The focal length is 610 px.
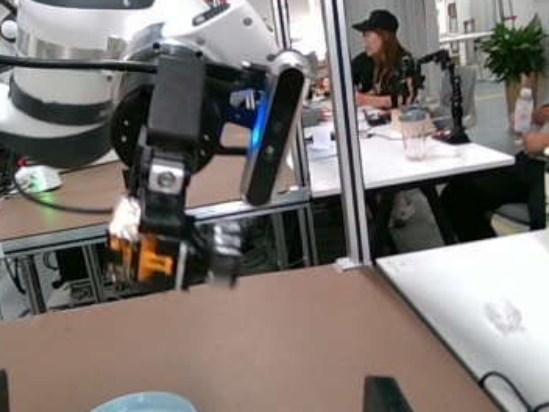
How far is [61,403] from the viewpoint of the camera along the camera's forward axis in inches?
37.19

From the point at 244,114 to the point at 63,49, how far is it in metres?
0.138

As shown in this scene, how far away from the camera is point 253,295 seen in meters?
1.243

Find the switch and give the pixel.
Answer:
[144, 255]

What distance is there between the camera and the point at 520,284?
1.168 m

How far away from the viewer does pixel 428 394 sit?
876mm

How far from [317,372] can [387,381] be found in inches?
33.28

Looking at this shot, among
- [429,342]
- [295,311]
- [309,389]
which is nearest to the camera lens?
[309,389]

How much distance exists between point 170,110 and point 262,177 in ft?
0.279

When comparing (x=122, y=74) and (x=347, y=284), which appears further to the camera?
(x=347, y=284)

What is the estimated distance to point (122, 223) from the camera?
15.59 inches

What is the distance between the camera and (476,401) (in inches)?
33.46

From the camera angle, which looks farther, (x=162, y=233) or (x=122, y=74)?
(x=122, y=74)

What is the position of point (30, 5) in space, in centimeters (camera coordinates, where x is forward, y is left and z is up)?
(41.0, 17.4, 14.3)

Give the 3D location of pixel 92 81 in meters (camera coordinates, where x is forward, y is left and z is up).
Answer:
(0.436, 0.135, 0.092)

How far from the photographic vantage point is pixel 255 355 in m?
1.024

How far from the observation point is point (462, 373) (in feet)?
2.990

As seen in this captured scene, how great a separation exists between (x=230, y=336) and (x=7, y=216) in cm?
124.1
